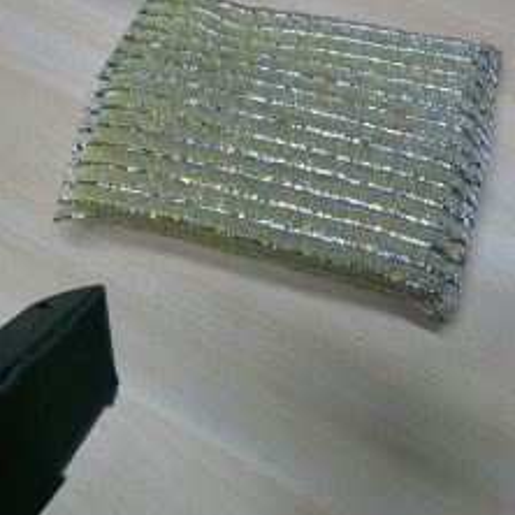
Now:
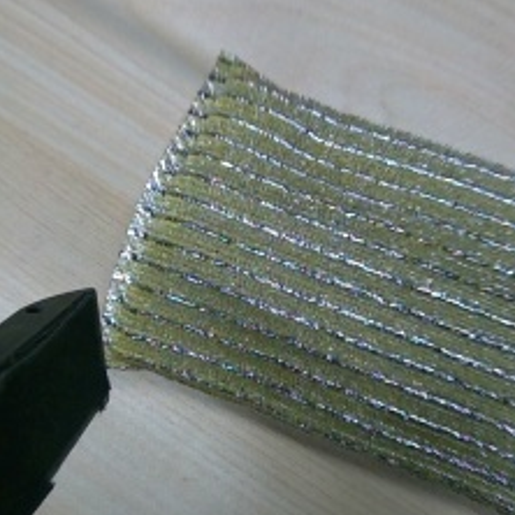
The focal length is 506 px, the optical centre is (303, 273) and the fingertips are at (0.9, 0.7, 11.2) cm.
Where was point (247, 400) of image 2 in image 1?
[183, 222]
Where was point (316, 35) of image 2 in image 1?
out of view
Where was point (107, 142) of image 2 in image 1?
[71, 64]
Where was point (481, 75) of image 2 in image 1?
out of view
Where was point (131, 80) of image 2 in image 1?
[88, 17]
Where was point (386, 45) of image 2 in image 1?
out of view
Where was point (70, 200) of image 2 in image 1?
[42, 110]
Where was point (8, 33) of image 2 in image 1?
out of view
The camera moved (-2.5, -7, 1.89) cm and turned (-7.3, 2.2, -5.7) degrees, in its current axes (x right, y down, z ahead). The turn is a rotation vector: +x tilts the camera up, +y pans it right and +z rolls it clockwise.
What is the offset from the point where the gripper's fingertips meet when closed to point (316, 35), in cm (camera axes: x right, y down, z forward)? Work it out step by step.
Same point in image 1: out of view, so can't triangulate
Depth: about 15.8 cm
Right of the camera = (x - centre x) * depth / focal length = (316 - 303) * 15.8 / 506 = 0.4 cm
Down from the camera = (y - centre y) * depth / focal length = (35 - 273) * 15.8 / 506 = -7.4 cm
From the fingertips = (right, down, depth) - fingertips = (0.4, -7.4, 15.8) - (0.9, 0.7, 11.2) = (-0.5, -8.1, 4.6) cm
Between the fingers? no
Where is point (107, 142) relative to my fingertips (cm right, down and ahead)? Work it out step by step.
Same point in image 1: (71, 64)
Lens distortion: small
Corrected for the turn = (71, 64) rotated by (7.3, -2.2, 5.7) degrees = (58, -47)
Parallax in y = -47 - 142 = -189 px
Pixels from centre = -47 - 273 = -320 px
Depth = (focal length * move down - pixels from centre * move ahead) / parallax = (506 * (-7) - (-320) * 1.89) / (-189) = (-3542 - (-604.8)) / (-189) = -2937.2 / (-189) = 15.5 cm
Right of the camera = (x - centre x) * depth / focal length = (107 - 303) * 15.5 / 506 = -6.0 cm
Down from the camera = (y - centre y) * depth / focal length = (142 - 273) * 15.5 / 506 = -4.0 cm
From the fingertips = (right, down, depth) - fingertips = (-6.0, -4.0, 15.5) - (0.9, 0.7, 11.2) = (-6.9, -4.7, 4.3) cm
Between the fingers? no
